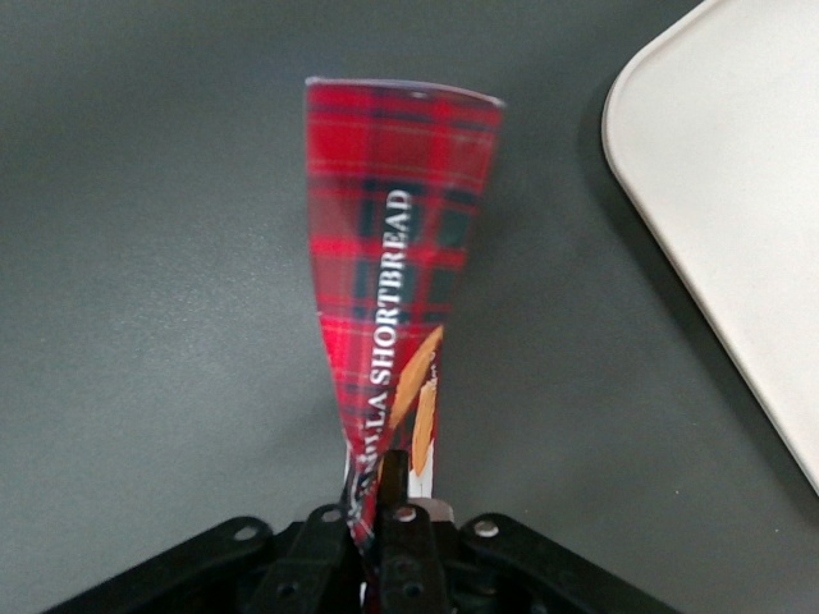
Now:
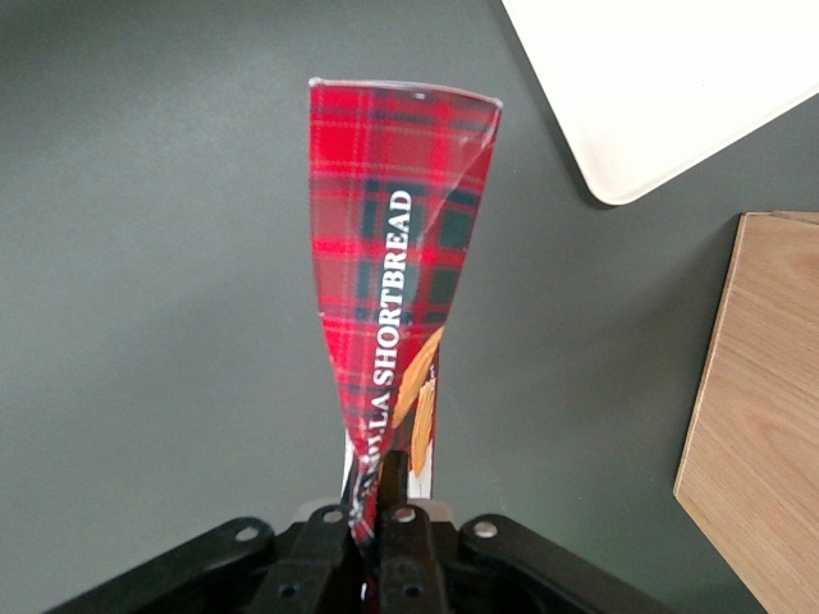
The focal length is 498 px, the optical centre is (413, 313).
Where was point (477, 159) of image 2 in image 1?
moved
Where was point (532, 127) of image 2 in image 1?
[706, 414]
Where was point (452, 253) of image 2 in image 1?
moved
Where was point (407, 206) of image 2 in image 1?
moved
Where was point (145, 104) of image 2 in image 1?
out of view
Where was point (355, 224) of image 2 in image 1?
moved
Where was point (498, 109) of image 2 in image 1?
moved
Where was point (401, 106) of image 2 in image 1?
moved
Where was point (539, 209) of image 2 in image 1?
[730, 551]
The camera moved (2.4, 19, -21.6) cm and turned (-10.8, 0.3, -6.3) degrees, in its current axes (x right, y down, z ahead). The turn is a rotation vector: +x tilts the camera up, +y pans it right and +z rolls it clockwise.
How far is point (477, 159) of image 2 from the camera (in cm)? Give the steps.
Same point in image 1: it moved, so can't triangulate
Depth by eye ≈ 11.0 cm
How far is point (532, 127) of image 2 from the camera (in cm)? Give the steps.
Same point in image 1: (706, 414)
Lens distortion: small
With the camera's turn undone = (706, 414) rotated by (10.8, -0.3, 6.3) degrees = (688, 349)
Disparity in y = 349 - 127 = 222 px
Pixels from centre = 349 - 313 = 36 px
Depth = (focal length · move down - pixels from centre · move ahead) / disparity = (498 · 19 - 36 · (-21.6)) / 222 = (9462 - (-777.6)) / 222 = 10239.6 / 222 = 46.1 cm
